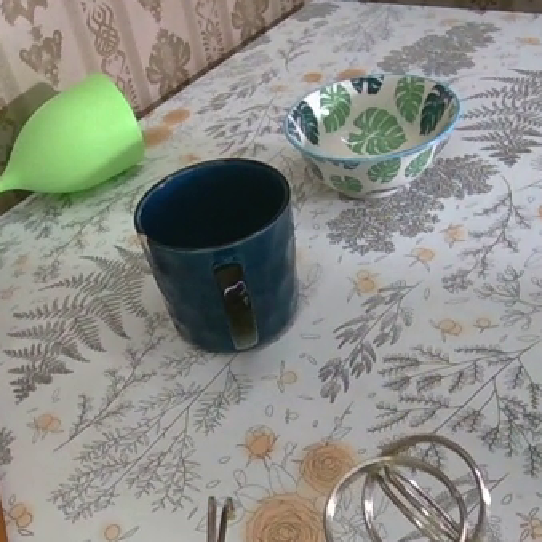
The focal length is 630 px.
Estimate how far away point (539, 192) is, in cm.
43.2
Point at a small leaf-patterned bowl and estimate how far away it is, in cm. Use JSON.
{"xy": [370, 131], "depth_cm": 49.4}
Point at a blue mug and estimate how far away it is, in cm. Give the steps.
Position in the image: (215, 226)
Opposite edges: (208, 162), (226, 351)
Apparent span = sqrt((226 - 208)**2 + (351 - 162)**2) = 190 px
Real span ~ 11.6 cm
Distance = focal length * real span / apparent span = 630 * 11.6 / 190 = 38.5 cm
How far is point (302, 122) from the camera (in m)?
0.473
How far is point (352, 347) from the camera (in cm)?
37.1
